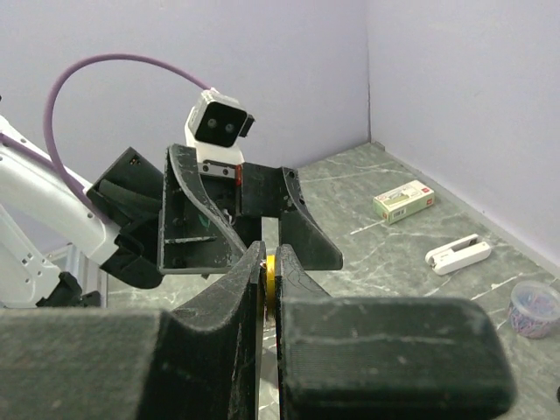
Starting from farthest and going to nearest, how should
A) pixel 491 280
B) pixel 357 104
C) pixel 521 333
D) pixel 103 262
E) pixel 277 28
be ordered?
pixel 357 104 → pixel 277 28 → pixel 491 280 → pixel 521 333 → pixel 103 262

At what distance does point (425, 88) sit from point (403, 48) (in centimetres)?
9.8

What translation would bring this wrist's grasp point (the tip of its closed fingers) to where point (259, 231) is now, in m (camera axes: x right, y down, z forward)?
(-0.022, 0.005, 0.169)

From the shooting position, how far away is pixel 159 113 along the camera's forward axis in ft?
2.35

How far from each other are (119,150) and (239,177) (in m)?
0.52

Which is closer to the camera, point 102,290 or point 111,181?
point 111,181

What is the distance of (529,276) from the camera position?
549 mm

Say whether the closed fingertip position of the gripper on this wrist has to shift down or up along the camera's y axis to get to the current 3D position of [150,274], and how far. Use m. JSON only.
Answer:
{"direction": "down", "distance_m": 0.058}

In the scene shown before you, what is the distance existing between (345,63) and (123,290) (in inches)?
27.56

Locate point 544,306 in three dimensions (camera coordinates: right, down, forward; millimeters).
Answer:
(348, 134, 459)

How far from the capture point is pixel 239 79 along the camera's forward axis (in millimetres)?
743

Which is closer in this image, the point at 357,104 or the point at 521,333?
the point at 521,333

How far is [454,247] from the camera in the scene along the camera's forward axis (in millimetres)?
585

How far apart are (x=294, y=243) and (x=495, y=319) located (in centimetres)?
38.7

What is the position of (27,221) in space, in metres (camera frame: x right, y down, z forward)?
(-0.561, 0.031, 0.738)

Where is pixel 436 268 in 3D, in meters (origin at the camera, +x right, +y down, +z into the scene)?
(0.248, 0.100, 0.567)

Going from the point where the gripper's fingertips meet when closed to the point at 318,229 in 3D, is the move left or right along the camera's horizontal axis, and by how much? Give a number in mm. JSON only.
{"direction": "right", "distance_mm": 29}

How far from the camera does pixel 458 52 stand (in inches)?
23.40

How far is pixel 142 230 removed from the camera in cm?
35.2

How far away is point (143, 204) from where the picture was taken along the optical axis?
33.2 centimetres

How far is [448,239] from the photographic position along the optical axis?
2.087ft

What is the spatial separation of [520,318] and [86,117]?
0.81m

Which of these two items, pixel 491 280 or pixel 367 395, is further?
pixel 491 280

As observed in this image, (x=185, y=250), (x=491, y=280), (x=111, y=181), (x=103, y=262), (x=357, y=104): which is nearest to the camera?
(x=185, y=250)

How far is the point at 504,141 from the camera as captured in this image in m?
0.58

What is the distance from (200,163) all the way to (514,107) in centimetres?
51.0

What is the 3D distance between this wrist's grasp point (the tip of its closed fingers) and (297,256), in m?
0.15
